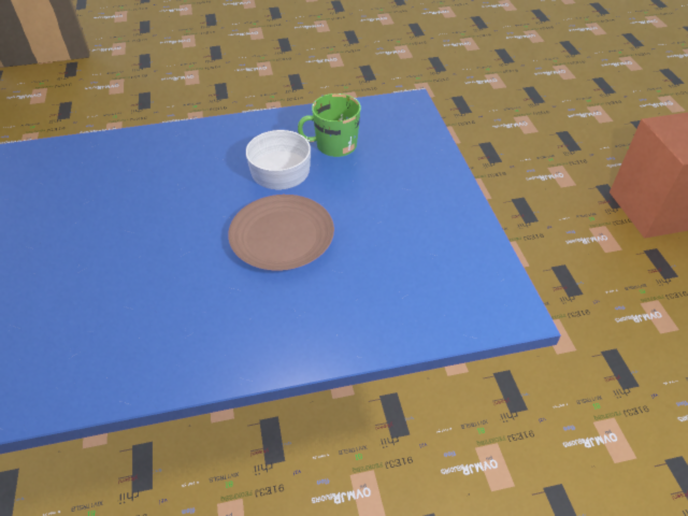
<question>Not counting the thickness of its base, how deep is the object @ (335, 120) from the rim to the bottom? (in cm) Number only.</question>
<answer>8.5</answer>
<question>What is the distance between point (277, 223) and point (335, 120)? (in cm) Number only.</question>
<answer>29.1</answer>
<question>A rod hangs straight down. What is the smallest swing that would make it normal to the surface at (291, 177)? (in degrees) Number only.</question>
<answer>85</answer>
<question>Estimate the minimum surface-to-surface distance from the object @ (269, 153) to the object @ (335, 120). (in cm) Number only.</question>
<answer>0.8</answer>
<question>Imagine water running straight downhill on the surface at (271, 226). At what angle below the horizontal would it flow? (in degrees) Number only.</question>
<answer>0</answer>
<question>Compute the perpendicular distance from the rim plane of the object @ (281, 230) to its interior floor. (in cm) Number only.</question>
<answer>1.4</answer>
